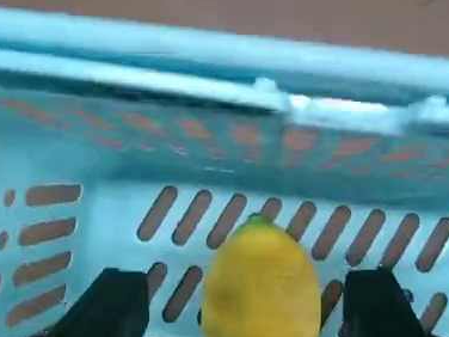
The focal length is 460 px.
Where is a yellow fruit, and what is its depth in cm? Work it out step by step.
Location: (259, 322)
Endpoints: (206, 280), (319, 330)
Size in pixels = sqrt((319 - 206)^2 + (330 - 280)^2) = 124 px
Real size: about 6.5 cm
Distance = focal length * real size / size in pixels = 460 * 6.5 / 124 = 24.1 cm
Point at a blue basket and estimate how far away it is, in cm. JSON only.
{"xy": [68, 147], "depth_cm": 23.9}
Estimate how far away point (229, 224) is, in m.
0.289
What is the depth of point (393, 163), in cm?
20.1
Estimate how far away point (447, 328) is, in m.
0.284
